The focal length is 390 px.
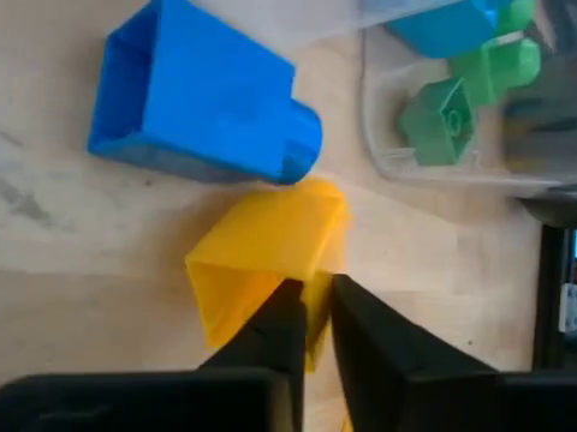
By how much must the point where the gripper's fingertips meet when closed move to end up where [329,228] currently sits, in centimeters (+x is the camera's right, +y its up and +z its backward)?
(0.3, 1.7, 1.2)

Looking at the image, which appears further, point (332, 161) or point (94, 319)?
point (332, 161)

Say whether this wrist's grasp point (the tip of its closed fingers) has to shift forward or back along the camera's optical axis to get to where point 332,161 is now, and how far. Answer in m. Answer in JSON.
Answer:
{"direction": "forward", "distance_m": 0.047}

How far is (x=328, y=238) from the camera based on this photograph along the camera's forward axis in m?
0.097

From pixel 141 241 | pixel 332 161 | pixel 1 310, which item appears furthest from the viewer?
pixel 332 161

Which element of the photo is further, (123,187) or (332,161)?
(332,161)

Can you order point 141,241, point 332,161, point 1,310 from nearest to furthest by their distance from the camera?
point 1,310
point 141,241
point 332,161

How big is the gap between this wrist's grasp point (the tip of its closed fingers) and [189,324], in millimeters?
38

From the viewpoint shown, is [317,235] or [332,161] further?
[332,161]

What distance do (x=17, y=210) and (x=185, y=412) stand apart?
67 mm

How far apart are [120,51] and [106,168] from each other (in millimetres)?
28

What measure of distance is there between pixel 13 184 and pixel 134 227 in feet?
0.091

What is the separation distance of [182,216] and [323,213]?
3.9cm

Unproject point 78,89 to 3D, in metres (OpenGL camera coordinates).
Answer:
(-0.048, 0.029, -0.088)

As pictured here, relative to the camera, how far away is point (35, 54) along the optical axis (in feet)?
0.265

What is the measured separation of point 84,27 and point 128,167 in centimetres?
3.3

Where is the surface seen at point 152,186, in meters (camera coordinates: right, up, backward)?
(-0.036, 0.008, -0.101)

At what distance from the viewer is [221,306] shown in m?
0.098

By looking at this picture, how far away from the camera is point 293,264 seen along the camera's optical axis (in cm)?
8.7

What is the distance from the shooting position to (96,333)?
0.302 ft

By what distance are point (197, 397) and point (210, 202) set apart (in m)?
0.083

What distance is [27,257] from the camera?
81 mm

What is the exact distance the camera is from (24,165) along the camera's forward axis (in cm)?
8.0

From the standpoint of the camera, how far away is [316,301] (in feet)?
0.295

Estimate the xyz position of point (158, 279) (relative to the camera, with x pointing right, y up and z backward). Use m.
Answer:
(-0.035, -0.017, -0.104)

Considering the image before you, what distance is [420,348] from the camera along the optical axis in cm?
6.5
